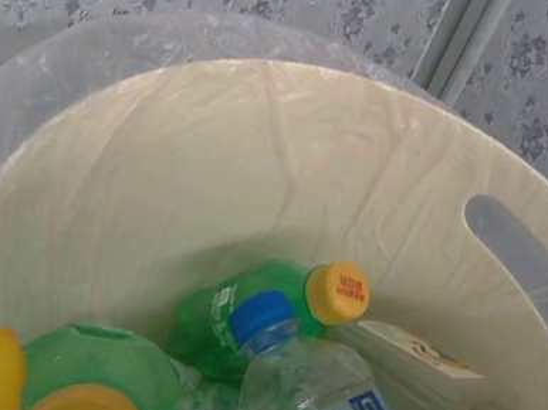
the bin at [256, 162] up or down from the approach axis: down
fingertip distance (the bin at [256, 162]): 9.0 inches
